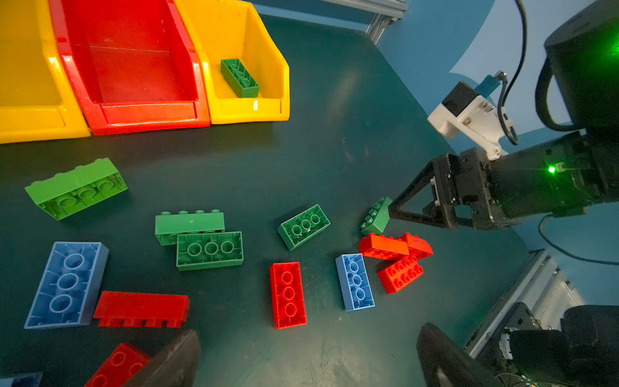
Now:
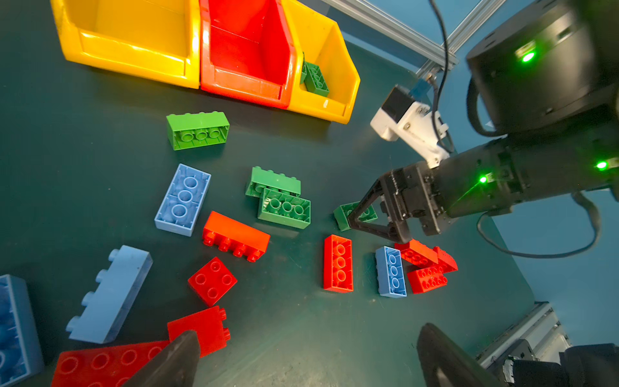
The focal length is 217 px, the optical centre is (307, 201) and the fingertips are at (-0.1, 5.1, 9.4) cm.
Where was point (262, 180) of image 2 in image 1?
[171, 228]
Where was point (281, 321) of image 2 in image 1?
[226, 384]
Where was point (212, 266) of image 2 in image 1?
[113, 360]
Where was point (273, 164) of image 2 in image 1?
[194, 198]
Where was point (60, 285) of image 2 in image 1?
out of view
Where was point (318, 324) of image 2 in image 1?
[274, 370]
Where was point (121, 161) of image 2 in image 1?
out of view
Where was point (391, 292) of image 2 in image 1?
[356, 307]
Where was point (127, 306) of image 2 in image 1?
out of view
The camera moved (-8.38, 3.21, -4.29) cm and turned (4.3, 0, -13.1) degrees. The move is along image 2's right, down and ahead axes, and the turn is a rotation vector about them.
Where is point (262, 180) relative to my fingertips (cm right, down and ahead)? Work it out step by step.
In image 1: (171, 228)
Lens distortion: small
Corrected for the turn = (171, 228) rotated by (-4.3, 0, 13.1) degrees = (166, 213)
Parallax in x = 166 - 262 = -96 px
Pixels from centre = 166 - 307 = -141 px
Depth = (focal length * move right - pixels from centre * move ahead) / parallax = (217 * (-8.38) - (-141) * (-4.29)) / (-96) = (-1818.46 - 604.89) / (-96) = -2423.35 / (-96) = 25.2 cm
Right of the camera ≈ -5.1 cm
Down from the camera ≈ -2.3 cm
Offset = (right, down, depth) - fingertips = (-5.1, -2.3, 25.2) - (-0.1, 5.1, 9.4) = (-5.0, -7.4, 15.8) cm
Would closing now pinch that exact spot? no
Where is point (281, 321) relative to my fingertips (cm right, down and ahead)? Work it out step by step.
In image 1: (226, 384)
Lens distortion: small
Corrected for the turn = (226, 384) rotated by (-4.3, 0, 13.1) degrees = (177, 388)
Parallax in x = 177 - 281 = -104 px
Pixels from centre = 177 - 307 = -130 px
Depth = (focal length * move right - pixels from centre * move ahead) / parallax = (217 * (-8.38) - (-130) * (-4.29)) / (-104) = (-1818.46 - 557.7) / (-104) = -2376.16 / (-104) = 22.8 cm
Right of the camera ≈ -2.7 cm
Down from the camera ≈ 11.7 cm
Offset = (right, down, depth) - fingertips = (-2.7, 11.7, 22.8) - (-0.1, 5.1, 9.4) = (-2.6, 6.6, 13.4) cm
Would closing now pinch that exact spot? no
